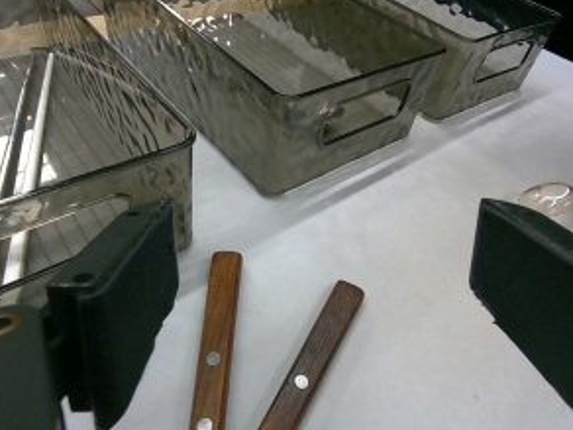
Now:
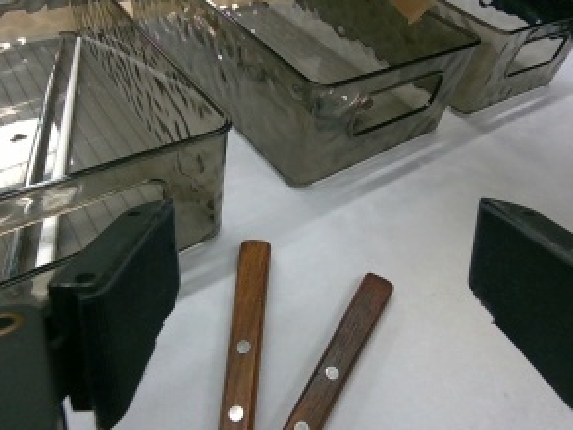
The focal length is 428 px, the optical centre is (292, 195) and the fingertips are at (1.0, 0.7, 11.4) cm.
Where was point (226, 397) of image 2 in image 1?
[195, 410]
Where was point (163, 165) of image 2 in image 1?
[130, 179]
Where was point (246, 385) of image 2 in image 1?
[215, 397]
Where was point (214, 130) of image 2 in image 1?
[179, 144]
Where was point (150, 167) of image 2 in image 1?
[117, 181]
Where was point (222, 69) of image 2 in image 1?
[193, 82]
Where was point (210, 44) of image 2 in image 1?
[181, 57]
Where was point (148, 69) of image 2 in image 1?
[116, 84]
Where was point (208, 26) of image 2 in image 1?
[178, 39]
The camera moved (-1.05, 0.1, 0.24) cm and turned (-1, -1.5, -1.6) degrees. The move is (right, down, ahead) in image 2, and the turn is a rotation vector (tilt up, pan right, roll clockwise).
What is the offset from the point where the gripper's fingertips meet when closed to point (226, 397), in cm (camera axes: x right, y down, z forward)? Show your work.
Same point in image 1: (195, 410)
Lens distortion: small
Corrected for the turn = (195, 410) rotated by (1, 1.5, 1.6) degrees = (202, 397)
Parallax in x = 202 - 226 = -24 px
Pixels from centre = 202 - 292 = -90 px
Depth = (focal length * move right - pixels from centre * move ahead) / parallax = (428 * (-1.05) - (-90) * 0.24) / (-24) = (-449.4 - (-21.6)) / (-24) = -427.8 / (-24) = 17.8 cm
Right of the camera = (x - centre x) * depth / focal length = (226 - 292) * 17.8 / 428 = -2.7 cm
Down from the camera = (y - centre y) * depth / focal length = (397 - 195) * 17.8 / 428 = 8.4 cm
From the fingertips = (right, down, depth) - fingertips = (-2.7, 8.4, 17.8) - (1.0, 0.7, 11.4) = (-3.7, 7.7, 6.4) cm
Between the fingers? no
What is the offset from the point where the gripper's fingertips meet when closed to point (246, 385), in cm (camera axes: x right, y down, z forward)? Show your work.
Same point in image 1: (215, 397)
Lens distortion: small
Corrected for the turn = (215, 397) rotated by (1, 1.5, 1.6) degrees = (222, 385)
Parallax in x = 222 - 246 = -24 px
Pixels from centre = 222 - 292 = -70 px
Depth = (focal length * move right - pixels from centre * move ahead) / parallax = (428 * (-1.05) - (-70) * 0.24) / (-24) = (-449.4 - (-16.8)) / (-24) = -432.6 / (-24) = 18.0 cm
Right of the camera = (x - centre x) * depth / focal length = (246 - 292) * 18.0 / 428 = -1.9 cm
Down from the camera = (y - centre y) * depth / focal length = (385 - 195) * 18.0 / 428 = 8.0 cm
From the fingertips = (right, down, depth) - fingertips = (-1.9, 8.0, 18.0) - (1.0, 0.7, 11.4) = (-2.9, 7.3, 6.6) cm
Between the fingers? no
